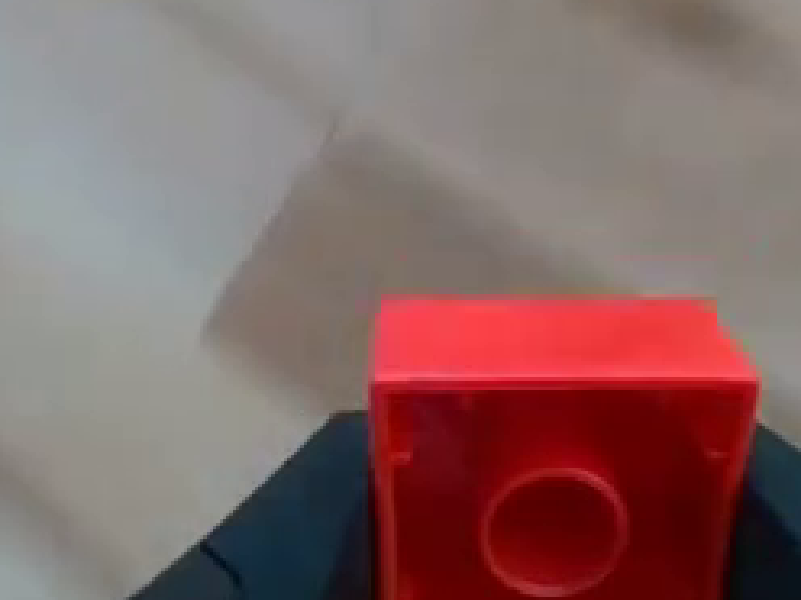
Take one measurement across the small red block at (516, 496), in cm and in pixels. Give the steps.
Actual size ≈ 3.0 cm
Endpoints: (376, 496), (738, 496)
Size in pixels = 738 - 376 = 362 px
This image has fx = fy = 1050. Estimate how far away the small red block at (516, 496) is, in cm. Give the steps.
Depth = focal length × actual size / size in pixels = 1050 × 3.0 / 362 = 8.7 cm
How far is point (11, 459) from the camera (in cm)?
17.2
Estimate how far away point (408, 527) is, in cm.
8.8
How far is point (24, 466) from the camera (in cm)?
17.2
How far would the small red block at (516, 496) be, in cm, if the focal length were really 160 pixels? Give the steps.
Depth = focal length × actual size / size in pixels = 160 × 3.0 / 362 = 1.3 cm
